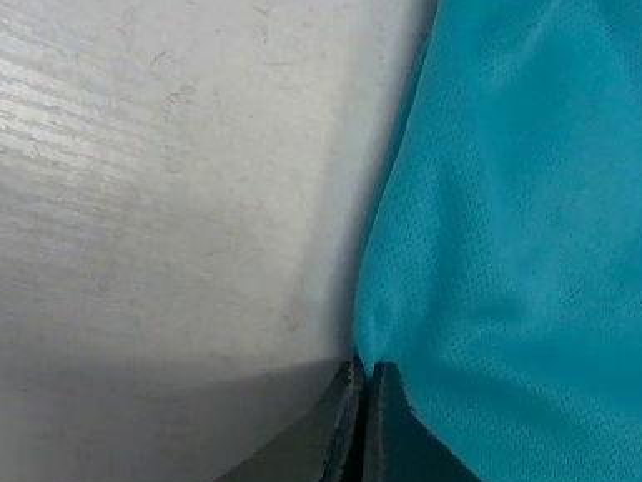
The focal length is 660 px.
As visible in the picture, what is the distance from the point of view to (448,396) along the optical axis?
152 mm

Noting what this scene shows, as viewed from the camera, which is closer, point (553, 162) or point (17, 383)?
point (17, 383)

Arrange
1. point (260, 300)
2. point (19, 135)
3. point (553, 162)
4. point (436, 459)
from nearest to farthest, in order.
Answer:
point (436, 459), point (19, 135), point (260, 300), point (553, 162)

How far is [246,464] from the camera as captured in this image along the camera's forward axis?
86mm

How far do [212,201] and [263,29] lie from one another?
3.6cm

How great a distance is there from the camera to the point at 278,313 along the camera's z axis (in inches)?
5.53

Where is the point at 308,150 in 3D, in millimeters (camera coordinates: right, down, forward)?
(-2, -19, 142)

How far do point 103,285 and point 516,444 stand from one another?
0.103 m

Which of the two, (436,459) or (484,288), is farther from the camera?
(484,288)

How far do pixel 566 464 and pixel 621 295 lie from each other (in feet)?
0.167

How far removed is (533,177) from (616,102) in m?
0.037

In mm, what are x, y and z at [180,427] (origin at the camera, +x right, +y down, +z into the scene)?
(-28, 37, 131)

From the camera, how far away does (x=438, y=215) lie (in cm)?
14.8

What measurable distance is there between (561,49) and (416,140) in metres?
0.049

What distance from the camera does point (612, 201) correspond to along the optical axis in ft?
0.570

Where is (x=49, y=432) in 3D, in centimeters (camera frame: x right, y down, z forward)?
(-4.8, 3.4, 12.0)

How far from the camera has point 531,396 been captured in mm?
157

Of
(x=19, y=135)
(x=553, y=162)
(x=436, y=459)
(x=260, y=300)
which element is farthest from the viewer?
(x=553, y=162)

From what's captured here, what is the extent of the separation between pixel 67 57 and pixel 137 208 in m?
0.028

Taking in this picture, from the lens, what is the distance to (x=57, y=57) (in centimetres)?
11.8

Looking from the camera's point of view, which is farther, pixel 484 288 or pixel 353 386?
pixel 484 288

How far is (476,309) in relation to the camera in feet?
0.495

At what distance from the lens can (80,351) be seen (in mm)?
122
